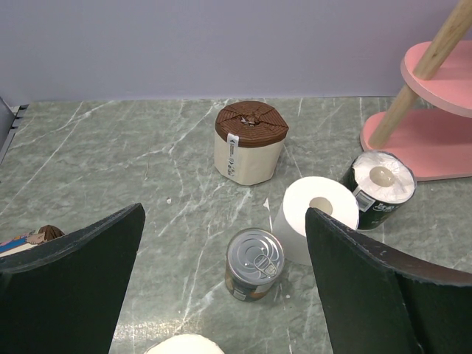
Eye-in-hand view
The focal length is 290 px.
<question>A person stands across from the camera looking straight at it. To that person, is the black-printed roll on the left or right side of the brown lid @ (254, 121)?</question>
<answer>Left</answer>
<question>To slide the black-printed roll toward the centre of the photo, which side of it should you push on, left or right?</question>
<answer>Right</answer>
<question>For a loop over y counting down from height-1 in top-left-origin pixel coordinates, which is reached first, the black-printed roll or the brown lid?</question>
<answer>The black-printed roll</answer>
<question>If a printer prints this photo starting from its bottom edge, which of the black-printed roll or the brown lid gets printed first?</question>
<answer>The black-printed roll</answer>
